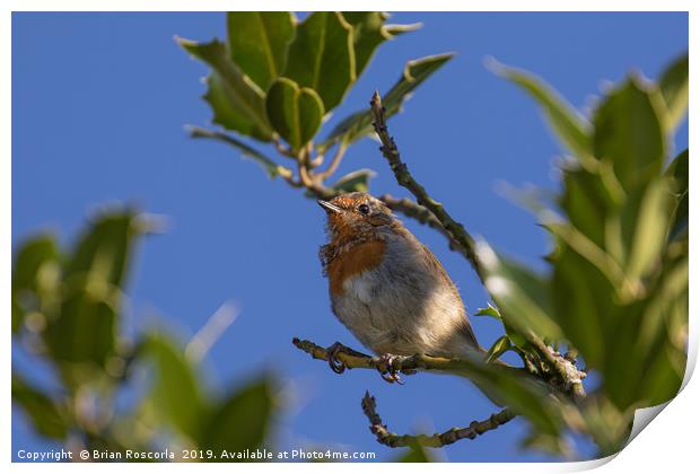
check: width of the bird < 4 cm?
no
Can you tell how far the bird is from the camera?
about 73.3 cm
